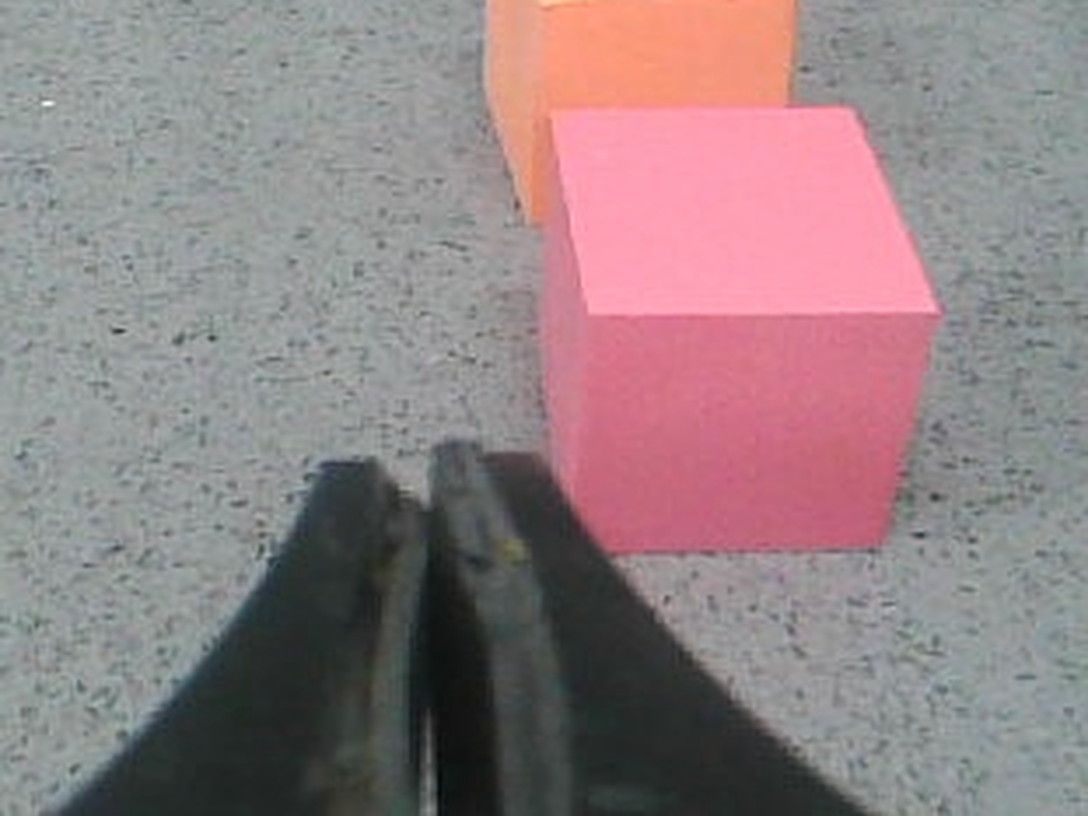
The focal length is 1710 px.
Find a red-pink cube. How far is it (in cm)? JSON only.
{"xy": [743, 309], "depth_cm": 28.8}
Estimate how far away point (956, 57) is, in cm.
46.3
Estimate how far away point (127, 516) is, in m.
0.329
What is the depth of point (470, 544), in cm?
10.4
